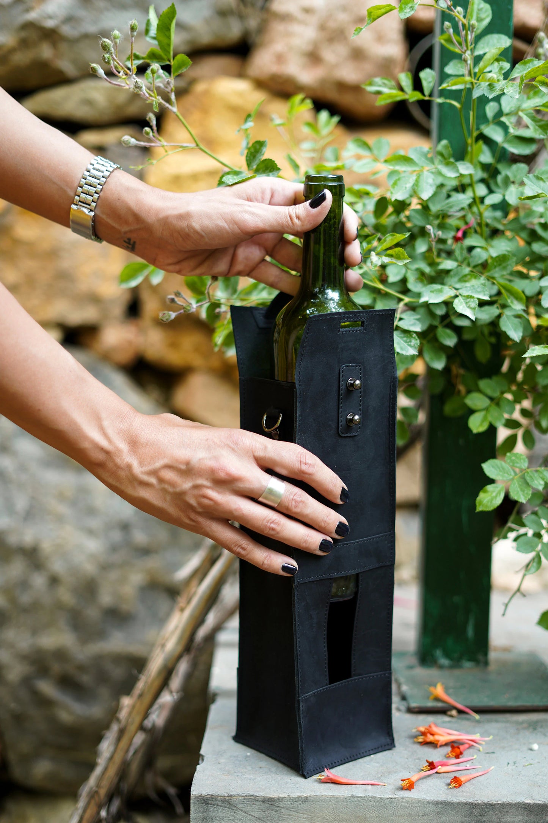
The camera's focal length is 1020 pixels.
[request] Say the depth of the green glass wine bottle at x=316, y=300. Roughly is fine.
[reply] 0.70 m
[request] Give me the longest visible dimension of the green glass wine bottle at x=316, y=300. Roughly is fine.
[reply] 0.29 m
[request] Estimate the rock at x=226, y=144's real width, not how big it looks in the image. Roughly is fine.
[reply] 0.30 m
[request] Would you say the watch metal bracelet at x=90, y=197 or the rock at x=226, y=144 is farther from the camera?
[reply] The rock
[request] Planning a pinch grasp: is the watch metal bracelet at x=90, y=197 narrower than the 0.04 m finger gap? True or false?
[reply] True
